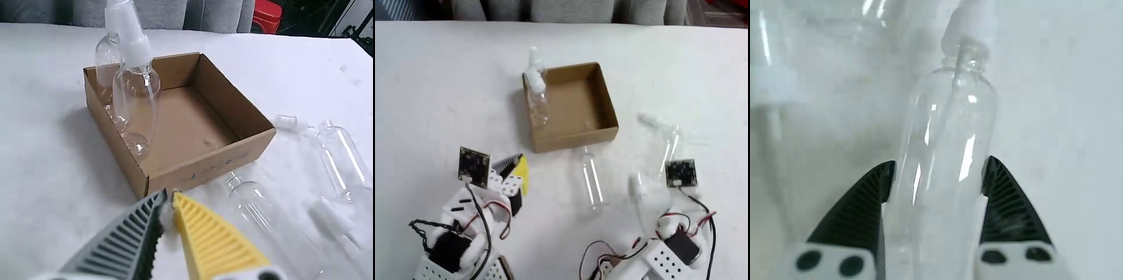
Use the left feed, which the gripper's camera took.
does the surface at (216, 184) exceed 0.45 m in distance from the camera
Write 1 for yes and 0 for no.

0

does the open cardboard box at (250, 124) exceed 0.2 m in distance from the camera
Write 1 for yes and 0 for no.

1

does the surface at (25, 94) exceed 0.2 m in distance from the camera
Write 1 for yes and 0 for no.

1

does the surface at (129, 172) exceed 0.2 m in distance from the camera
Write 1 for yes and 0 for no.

1

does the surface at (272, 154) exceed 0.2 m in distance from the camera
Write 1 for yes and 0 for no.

1

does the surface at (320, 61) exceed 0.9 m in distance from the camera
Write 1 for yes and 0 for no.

0

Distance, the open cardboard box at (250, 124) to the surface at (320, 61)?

0.343 m

